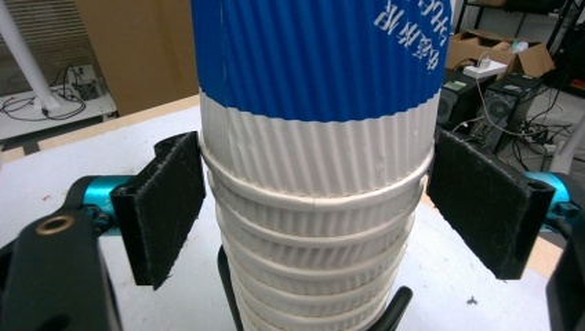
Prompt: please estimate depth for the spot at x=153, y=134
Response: about 49.6 centimetres

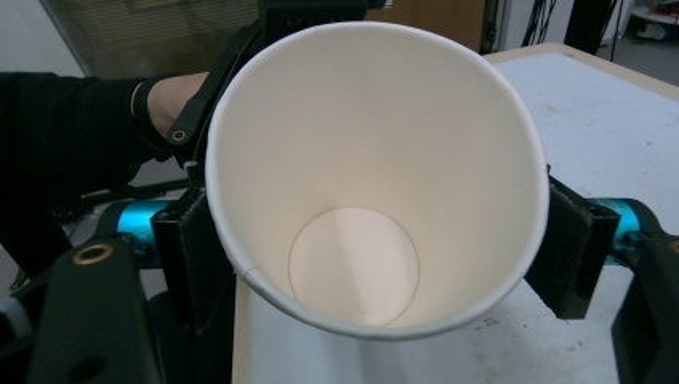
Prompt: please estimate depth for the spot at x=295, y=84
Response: about 8.8 centimetres

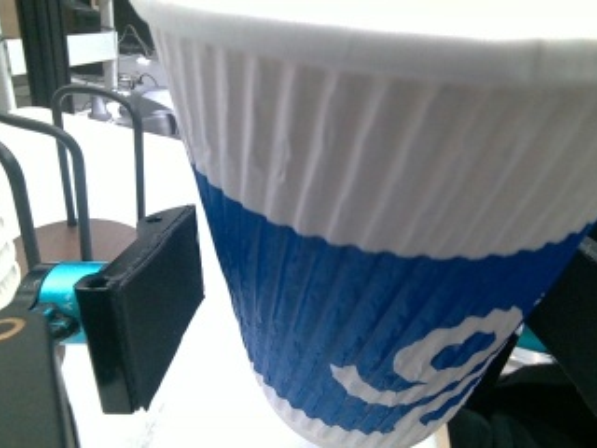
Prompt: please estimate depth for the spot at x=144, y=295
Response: about 7.4 centimetres

